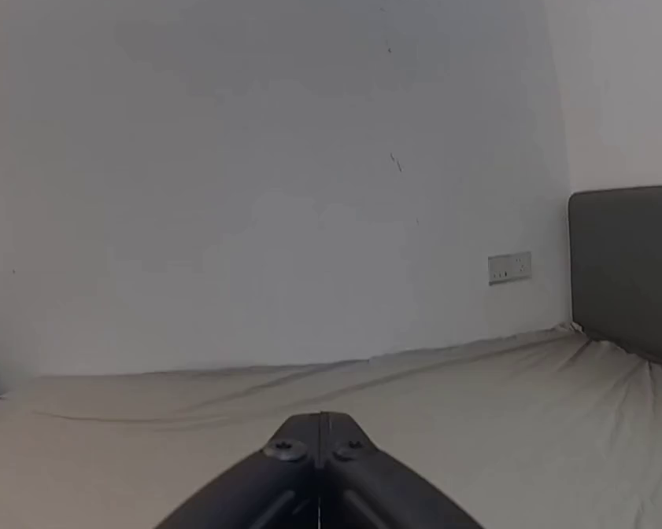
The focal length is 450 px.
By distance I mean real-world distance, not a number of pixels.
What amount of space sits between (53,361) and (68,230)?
1.576ft

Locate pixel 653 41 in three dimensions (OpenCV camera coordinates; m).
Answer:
(0.947, -0.620, 0.964)

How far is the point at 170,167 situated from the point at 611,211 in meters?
1.43

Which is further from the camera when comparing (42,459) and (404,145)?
(404,145)

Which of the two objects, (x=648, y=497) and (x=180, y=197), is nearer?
(x=648, y=497)

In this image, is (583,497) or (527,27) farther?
(527,27)

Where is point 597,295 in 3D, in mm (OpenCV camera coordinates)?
(907, 124, 1359)

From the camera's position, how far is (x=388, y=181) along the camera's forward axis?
143.8 cm

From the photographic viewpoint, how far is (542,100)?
1.47m

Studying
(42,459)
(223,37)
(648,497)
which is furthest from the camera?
(223,37)

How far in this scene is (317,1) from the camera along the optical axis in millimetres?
1346

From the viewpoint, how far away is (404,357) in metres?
1.46

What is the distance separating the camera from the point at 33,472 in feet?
2.55

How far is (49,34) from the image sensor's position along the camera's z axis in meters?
1.25

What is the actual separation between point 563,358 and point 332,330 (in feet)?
2.46

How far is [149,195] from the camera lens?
1356 mm

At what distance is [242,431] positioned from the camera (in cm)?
102.2

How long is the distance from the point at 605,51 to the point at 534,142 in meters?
0.43

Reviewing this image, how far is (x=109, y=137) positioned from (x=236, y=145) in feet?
1.43

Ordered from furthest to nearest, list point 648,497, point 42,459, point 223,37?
point 223,37
point 42,459
point 648,497

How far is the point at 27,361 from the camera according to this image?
53.77 inches

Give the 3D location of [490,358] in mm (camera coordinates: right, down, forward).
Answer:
(510, 306, 1361)

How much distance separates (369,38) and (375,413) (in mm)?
1178
